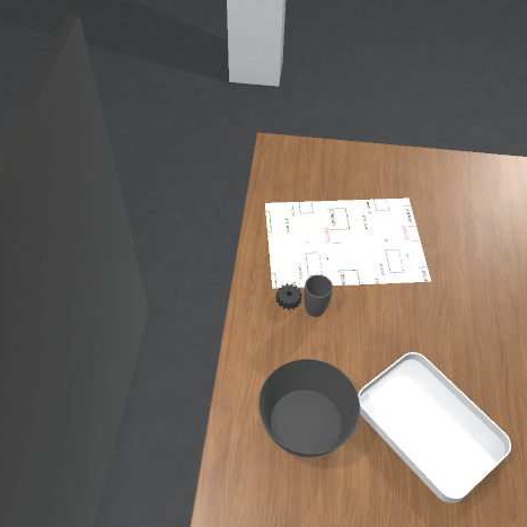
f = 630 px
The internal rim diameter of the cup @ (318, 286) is 4.3 cm.
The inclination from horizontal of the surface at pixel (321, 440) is 0°.
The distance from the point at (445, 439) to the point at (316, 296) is 32.4 cm.
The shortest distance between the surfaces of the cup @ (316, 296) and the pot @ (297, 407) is 11.8 cm.
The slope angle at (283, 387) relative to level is 71°.
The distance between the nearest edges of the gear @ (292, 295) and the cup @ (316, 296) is 0.7 cm.
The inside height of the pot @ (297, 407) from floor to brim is 6.8 cm.
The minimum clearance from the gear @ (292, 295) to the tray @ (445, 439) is 19.3 cm.
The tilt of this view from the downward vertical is 37°.
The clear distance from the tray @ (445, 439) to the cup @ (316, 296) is 14.8 cm.
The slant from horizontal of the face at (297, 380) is 72°.
